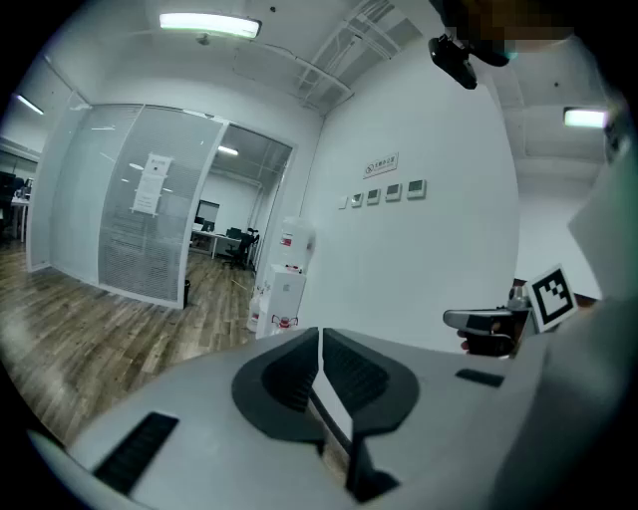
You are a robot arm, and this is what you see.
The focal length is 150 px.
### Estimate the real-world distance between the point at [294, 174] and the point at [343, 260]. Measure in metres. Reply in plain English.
~1.45 m

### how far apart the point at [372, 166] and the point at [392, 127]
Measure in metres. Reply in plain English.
Straight line: 0.31 m.

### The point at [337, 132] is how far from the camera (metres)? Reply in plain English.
Estimated at 1.37 m.

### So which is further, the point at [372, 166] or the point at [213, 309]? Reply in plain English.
The point at [213, 309], by depth.

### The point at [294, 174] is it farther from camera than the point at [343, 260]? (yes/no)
yes

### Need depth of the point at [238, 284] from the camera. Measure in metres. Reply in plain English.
It's 2.86 m away.

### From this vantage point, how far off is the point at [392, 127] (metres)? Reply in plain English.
Its depth is about 0.74 m.

